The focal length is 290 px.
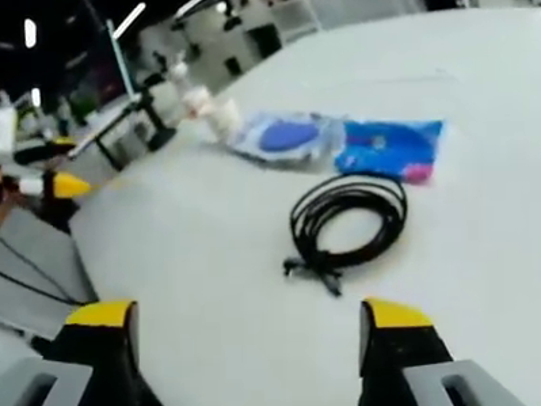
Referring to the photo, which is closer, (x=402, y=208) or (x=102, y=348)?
(x=102, y=348)

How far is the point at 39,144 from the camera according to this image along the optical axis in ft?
1.077

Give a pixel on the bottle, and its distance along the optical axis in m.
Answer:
(195, 101), 0.518 m

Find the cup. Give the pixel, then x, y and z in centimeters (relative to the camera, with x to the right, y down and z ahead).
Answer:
(227, 116), at (-7.6, -15.4, 48.9)

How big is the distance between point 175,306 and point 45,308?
0.690 feet

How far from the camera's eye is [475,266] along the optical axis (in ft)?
0.594

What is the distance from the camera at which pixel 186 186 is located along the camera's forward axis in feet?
1.578

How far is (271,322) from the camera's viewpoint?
230 mm

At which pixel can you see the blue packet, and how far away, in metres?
(389, 148), 0.313 metres

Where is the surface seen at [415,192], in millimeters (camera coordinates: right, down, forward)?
(148, -8, 266)

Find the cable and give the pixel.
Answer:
[349,216]

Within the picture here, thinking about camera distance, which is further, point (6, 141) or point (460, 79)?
point (460, 79)

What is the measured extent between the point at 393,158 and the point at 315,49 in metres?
0.705

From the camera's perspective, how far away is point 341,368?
0.581ft

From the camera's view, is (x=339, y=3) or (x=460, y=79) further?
(x=339, y=3)

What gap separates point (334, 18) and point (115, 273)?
48.79 inches

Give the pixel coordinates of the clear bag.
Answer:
[284,139]

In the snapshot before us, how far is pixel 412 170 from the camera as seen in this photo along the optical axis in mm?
272

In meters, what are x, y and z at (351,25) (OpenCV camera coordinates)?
(0.365, -0.733, 1.010)

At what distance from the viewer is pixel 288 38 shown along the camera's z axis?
267.4cm

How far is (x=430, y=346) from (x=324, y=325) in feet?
0.478

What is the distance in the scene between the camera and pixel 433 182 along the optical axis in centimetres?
26.2
